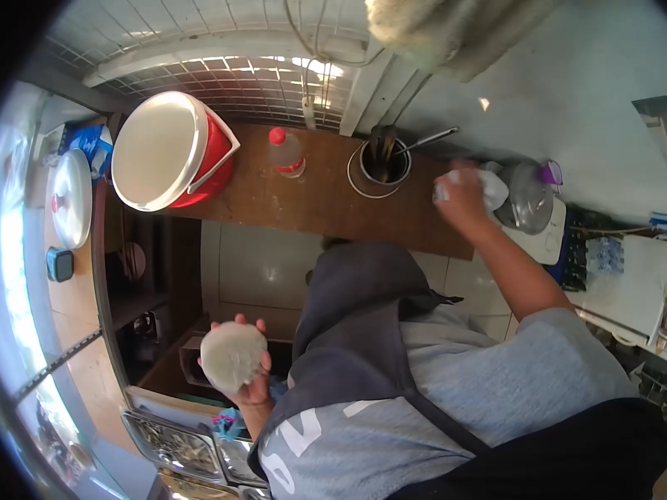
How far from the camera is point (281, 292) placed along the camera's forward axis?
121.9 centimetres

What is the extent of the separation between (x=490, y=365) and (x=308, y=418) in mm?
124

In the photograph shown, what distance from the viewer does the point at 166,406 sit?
0.523m

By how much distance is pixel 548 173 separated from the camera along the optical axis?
2.064 ft

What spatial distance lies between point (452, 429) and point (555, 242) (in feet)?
4.026

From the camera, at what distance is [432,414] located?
0.391 feet

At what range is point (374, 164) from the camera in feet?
2.255

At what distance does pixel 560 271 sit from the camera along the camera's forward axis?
3.056 ft

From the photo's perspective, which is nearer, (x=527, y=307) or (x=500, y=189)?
(x=527, y=307)

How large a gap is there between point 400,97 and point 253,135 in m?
0.467

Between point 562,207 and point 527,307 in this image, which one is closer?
point 527,307

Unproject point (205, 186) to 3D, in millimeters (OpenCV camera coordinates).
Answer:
(-401, -199, 708)

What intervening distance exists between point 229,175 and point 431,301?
66.8 centimetres

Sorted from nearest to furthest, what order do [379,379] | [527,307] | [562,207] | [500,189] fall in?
1. [379,379]
2. [527,307]
3. [500,189]
4. [562,207]

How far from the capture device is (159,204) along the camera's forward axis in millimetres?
422

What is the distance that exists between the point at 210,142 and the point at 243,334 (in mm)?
442

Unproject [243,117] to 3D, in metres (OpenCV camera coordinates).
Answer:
(-0.301, -0.433, 0.720)

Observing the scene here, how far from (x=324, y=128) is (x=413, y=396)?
79.7 centimetres

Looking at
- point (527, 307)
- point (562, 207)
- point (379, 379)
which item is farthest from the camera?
point (562, 207)

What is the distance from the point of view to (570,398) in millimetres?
77

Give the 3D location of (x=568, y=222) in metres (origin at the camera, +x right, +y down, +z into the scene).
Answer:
(1.225, -0.177, 0.917)

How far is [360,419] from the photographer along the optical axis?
12.7 centimetres

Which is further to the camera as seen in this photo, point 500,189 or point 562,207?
point 562,207
